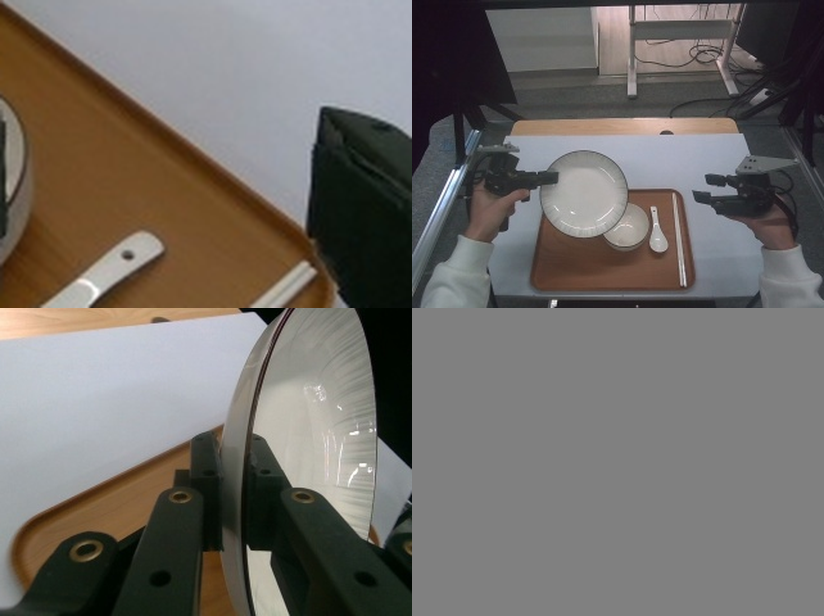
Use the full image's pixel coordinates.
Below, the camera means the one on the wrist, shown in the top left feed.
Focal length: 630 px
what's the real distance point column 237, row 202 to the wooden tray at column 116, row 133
About 8cm.
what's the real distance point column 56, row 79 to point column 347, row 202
About 32cm.
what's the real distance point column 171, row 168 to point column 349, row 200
About 25cm.
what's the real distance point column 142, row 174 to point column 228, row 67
About 10cm.
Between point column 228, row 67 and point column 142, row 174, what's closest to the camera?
Point column 142, row 174.
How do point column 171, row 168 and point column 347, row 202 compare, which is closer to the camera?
Point column 347, row 202.
